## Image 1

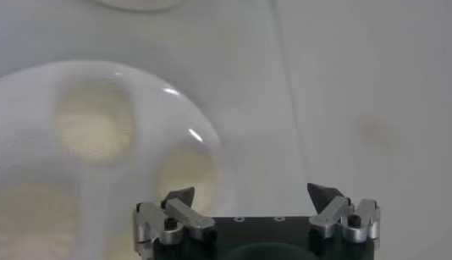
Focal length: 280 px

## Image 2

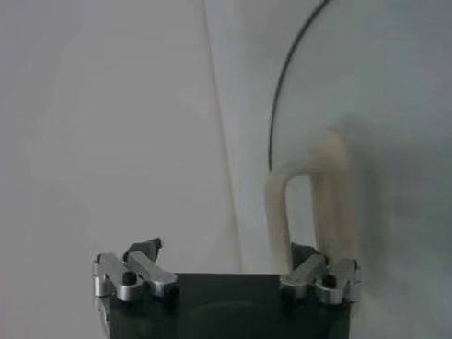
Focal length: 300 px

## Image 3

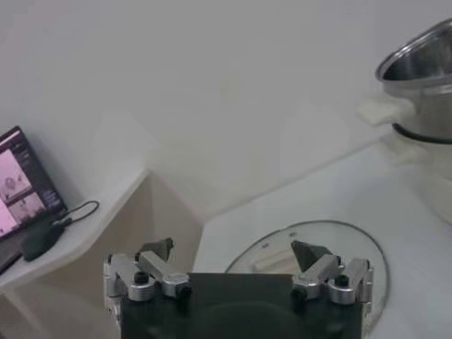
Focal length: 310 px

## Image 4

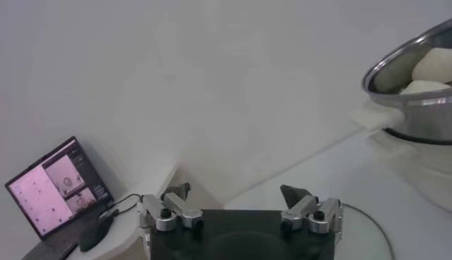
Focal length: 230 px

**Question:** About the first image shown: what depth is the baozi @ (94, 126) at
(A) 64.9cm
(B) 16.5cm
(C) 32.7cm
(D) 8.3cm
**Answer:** C

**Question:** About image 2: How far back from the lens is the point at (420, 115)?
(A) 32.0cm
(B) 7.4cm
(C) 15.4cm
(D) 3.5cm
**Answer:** C

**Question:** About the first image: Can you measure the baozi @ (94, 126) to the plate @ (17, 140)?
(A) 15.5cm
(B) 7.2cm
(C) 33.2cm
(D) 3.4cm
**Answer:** B

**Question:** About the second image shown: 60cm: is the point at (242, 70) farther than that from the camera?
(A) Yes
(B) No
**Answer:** B

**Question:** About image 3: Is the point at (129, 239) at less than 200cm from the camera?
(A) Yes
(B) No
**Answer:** A

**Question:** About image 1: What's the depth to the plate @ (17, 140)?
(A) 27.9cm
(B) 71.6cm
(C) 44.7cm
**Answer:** A

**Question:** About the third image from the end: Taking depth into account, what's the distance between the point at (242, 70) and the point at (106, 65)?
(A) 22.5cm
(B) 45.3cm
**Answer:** A

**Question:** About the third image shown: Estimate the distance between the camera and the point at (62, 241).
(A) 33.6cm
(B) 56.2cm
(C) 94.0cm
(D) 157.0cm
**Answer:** B

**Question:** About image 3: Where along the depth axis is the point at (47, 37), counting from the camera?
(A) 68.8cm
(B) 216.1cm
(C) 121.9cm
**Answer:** A

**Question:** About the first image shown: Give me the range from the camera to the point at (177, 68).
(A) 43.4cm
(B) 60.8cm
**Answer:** A

